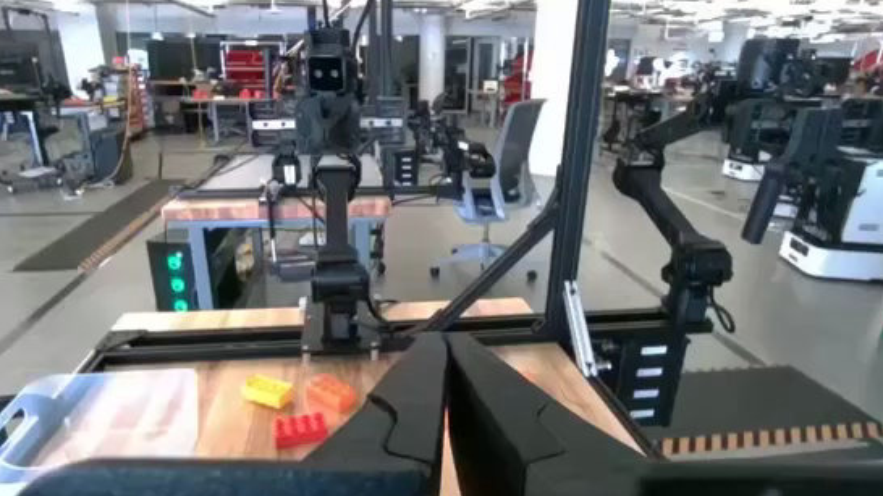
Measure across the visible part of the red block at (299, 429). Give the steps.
Real span ≈ 6.1 cm
Edges: (275, 434), (326, 425)
Span in the image = sqrt((326 - 275)^2 + (434 - 425)^2) = 52 px
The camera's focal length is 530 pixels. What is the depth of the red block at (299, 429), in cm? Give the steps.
Distance from the camera = focal length * real span / span in the image = 530 * 6.1 / 52 = 62.2 cm
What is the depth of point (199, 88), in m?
5.039
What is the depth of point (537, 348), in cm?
84.3
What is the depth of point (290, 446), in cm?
62.5
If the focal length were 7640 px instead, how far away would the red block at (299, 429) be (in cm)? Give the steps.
Distance from the camera = focal length * real span / span in the image = 7640 * 6.1 / 52 = 896.2 cm
